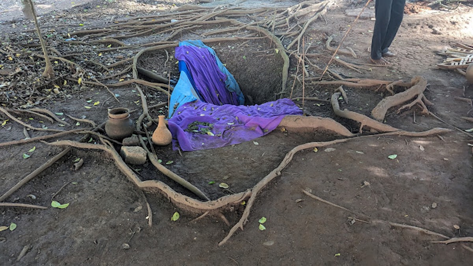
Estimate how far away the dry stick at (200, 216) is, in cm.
242.0
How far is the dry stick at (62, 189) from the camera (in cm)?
267.8
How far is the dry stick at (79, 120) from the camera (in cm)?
365.0
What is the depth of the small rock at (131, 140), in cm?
319.5
